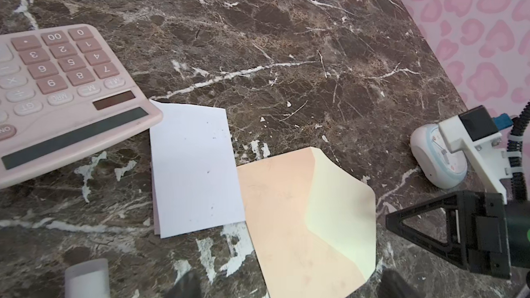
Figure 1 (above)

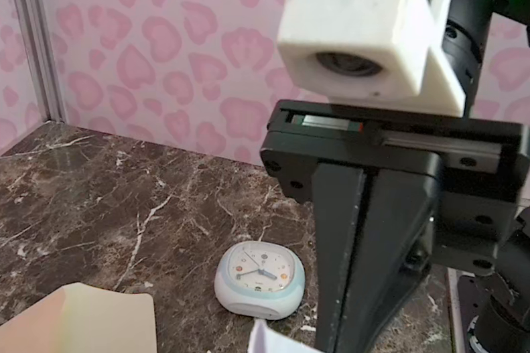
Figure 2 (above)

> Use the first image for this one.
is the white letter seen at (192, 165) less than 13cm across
yes
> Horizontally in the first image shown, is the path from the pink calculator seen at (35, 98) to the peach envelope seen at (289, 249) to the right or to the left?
right
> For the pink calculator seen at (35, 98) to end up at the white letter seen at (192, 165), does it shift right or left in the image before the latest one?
right
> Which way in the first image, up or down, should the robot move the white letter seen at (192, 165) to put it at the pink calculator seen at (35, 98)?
up
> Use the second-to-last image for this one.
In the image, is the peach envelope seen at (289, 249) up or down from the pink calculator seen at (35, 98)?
down
